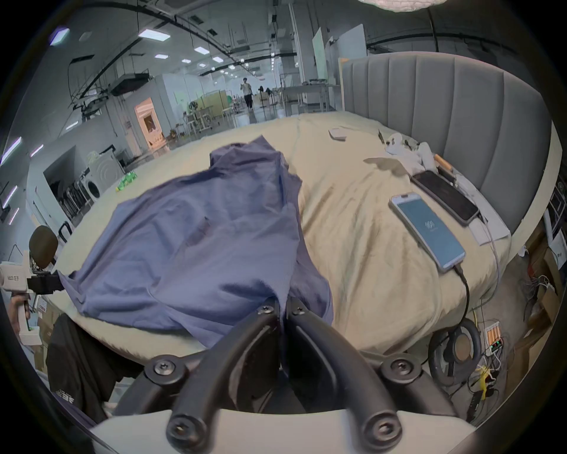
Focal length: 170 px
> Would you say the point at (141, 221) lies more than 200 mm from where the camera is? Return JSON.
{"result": true}
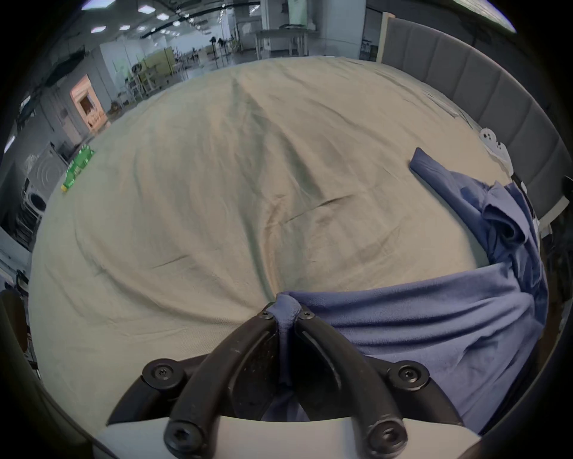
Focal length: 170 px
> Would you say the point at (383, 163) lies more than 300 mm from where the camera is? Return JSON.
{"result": false}
